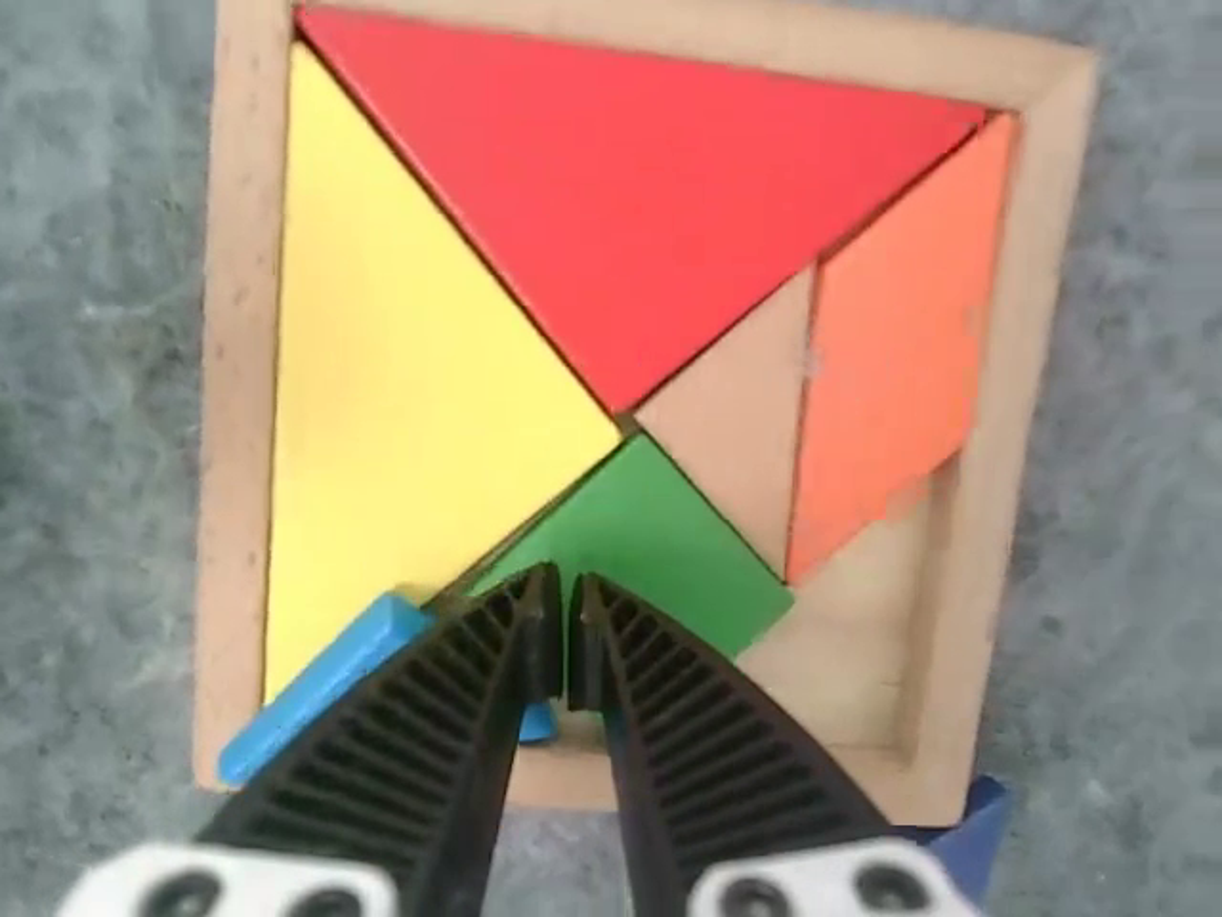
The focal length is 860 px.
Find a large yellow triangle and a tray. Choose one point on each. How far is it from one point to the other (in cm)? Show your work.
Large yellow triangle: at (411, 423), depth ≈ 12.8 cm
Tray: at (237, 285), depth ≈ 12.3 cm
Offset in the image plane ≈ 3.0 cm
Depth offset = 12.8 − 12.3 = 0.5 cm
Straight-line distance = √(offset in the image plane² + depth offset²) = √(3.0² + 0.5²) = 3.0 cm
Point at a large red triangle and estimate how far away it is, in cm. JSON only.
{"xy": [650, 211], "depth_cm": 12.6}
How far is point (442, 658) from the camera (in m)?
0.10
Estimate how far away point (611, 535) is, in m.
0.13
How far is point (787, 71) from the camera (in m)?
0.12
